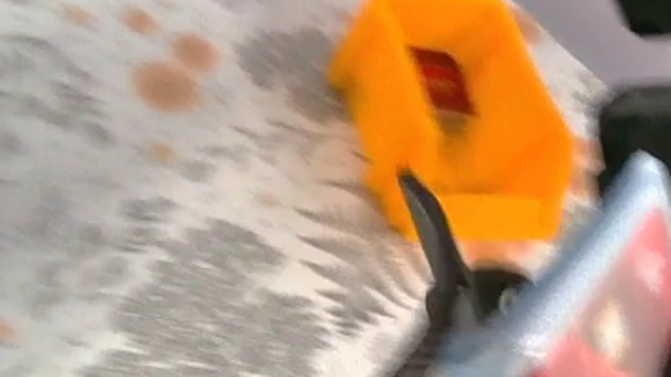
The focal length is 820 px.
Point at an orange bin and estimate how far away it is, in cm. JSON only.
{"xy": [485, 174], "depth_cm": 59.5}
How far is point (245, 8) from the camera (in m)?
0.569
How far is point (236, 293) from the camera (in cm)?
44.3
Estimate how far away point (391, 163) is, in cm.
52.0
